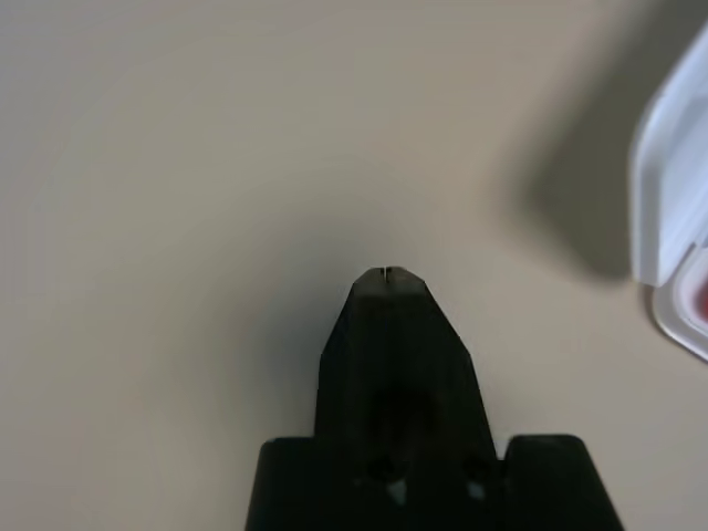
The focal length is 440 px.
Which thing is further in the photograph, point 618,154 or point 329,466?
point 618,154

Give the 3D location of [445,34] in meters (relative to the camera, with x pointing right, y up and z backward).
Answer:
(0.046, 0.120, -0.223)

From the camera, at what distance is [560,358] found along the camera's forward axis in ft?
0.569

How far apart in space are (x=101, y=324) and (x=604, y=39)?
0.275m

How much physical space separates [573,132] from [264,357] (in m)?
0.172

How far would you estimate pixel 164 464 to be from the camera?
17.2cm

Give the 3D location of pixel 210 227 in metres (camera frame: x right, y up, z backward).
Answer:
(-0.067, 0.018, -0.202)

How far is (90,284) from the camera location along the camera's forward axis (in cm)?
19.8

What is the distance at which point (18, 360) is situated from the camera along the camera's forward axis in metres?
0.190

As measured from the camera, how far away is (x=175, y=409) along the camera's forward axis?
0.586 ft

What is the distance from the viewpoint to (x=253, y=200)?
0.670ft

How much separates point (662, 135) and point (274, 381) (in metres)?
0.154

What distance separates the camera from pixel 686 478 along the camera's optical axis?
158 millimetres

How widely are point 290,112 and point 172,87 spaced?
0.067m

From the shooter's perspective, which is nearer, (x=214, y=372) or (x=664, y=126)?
(x=664, y=126)

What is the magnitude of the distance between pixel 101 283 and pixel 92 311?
0.042ft

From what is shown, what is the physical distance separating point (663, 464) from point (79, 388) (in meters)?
0.233

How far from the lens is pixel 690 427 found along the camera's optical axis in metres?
0.163

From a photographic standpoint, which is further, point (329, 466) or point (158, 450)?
point (158, 450)

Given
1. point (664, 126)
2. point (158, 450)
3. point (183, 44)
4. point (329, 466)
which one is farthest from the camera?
point (183, 44)

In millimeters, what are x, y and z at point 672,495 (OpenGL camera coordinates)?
(114, -82, -157)

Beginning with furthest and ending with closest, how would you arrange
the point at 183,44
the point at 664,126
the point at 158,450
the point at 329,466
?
the point at 183,44
the point at 158,450
the point at 664,126
the point at 329,466

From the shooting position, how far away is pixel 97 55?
23.8 cm
